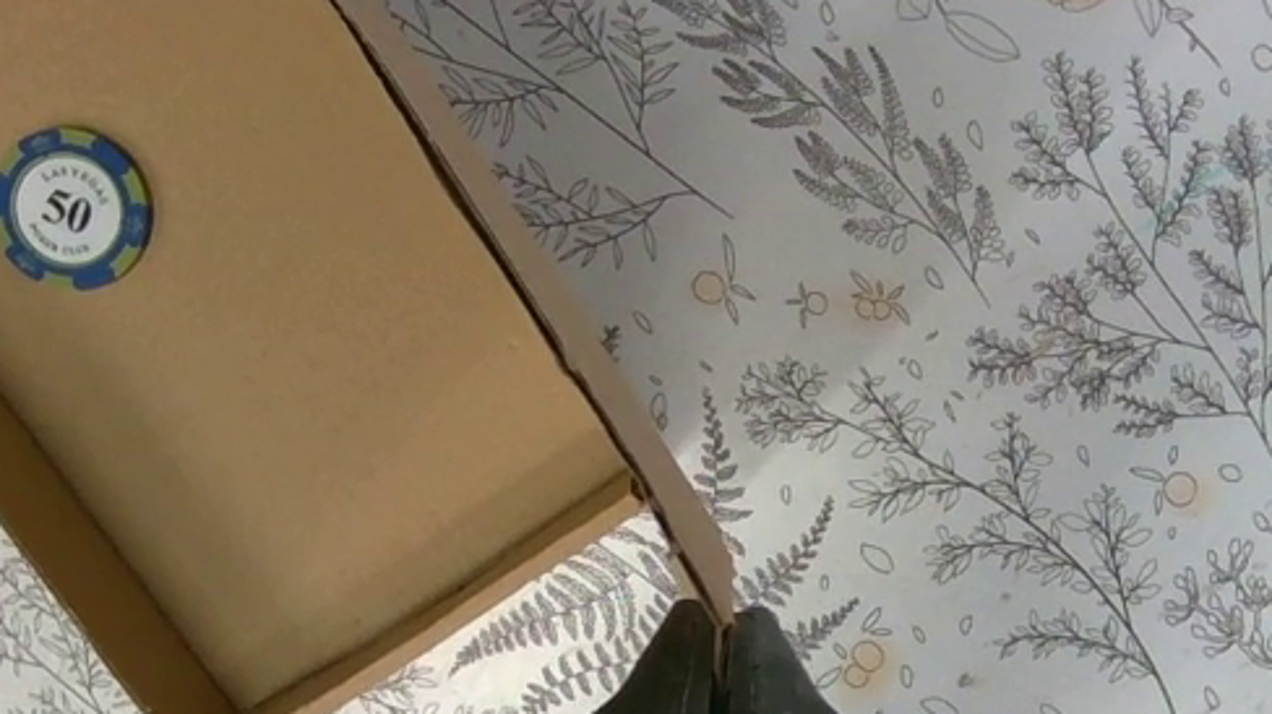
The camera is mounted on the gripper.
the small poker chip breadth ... 3.9 centimetres
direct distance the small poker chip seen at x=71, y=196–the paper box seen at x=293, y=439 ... 7.9 centimetres
